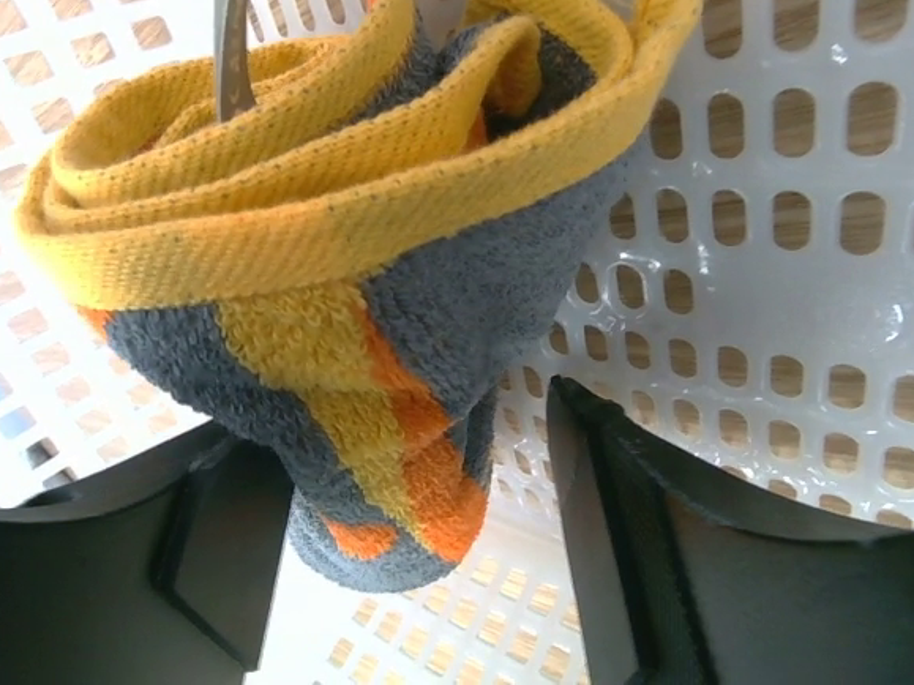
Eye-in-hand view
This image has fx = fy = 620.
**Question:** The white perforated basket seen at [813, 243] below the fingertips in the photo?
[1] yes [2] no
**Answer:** [2] no

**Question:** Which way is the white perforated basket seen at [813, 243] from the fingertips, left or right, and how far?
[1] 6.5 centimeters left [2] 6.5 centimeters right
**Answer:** [2] 6.5 centimeters right

